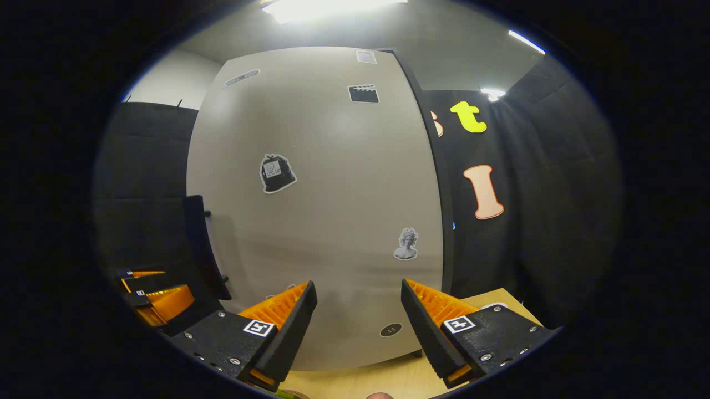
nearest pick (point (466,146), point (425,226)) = Point (425,226)
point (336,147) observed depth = 213 mm
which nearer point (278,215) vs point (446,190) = Point (278,215)
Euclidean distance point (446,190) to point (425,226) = 74 mm
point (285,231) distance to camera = 184 mm
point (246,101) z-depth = 168 mm
